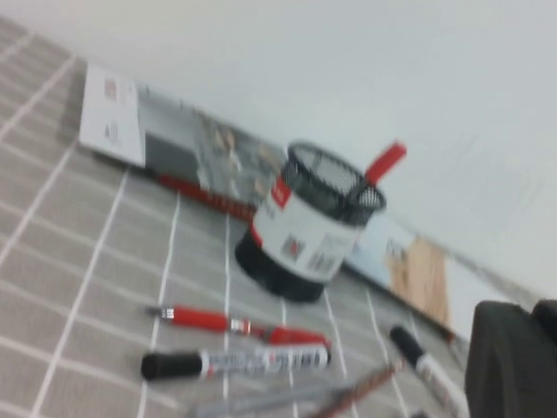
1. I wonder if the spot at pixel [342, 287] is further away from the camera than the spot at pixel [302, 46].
no
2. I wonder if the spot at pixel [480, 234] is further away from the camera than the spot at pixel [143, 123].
yes
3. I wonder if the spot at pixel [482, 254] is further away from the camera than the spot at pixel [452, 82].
yes
